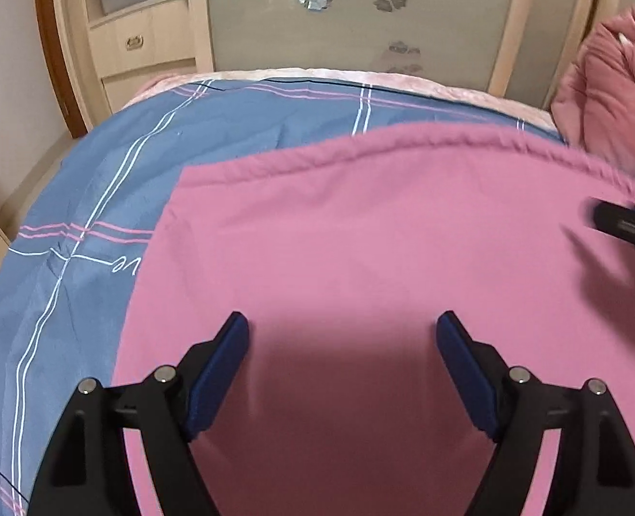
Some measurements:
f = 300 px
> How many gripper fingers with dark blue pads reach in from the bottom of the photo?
Two
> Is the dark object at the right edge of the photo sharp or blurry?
The dark object at the right edge looks blurry.
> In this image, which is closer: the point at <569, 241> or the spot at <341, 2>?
I'd say the point at <569, 241>.
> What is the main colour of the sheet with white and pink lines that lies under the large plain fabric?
Blue
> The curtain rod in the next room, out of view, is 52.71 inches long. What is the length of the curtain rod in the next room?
52.71 inches
